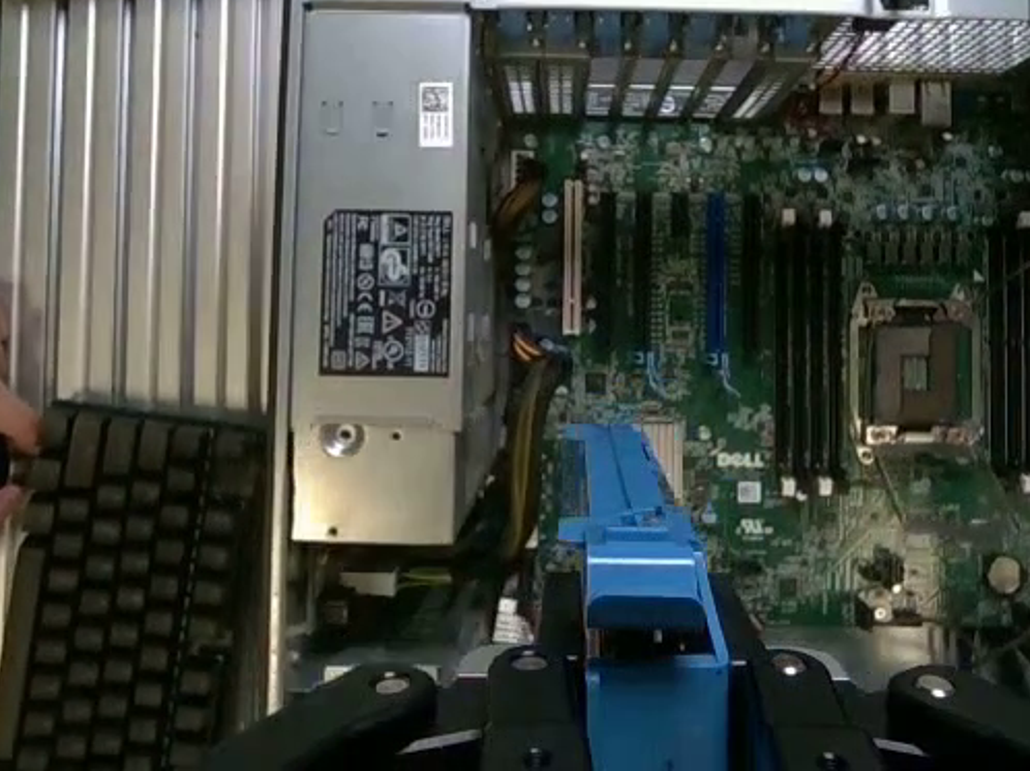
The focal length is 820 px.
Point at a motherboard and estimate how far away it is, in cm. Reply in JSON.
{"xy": [815, 300], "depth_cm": 46.5}
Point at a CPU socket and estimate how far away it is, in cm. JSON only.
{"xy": [913, 356], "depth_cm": 46.6}
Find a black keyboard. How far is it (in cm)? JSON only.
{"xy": [135, 579], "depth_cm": 44.0}
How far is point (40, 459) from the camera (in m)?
0.443
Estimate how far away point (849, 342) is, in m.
0.465
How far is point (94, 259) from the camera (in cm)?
47.9
